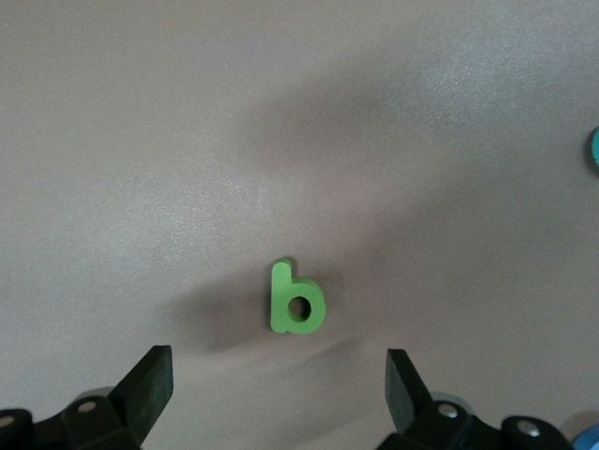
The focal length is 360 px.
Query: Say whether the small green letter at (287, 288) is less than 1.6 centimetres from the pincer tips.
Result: Nope.
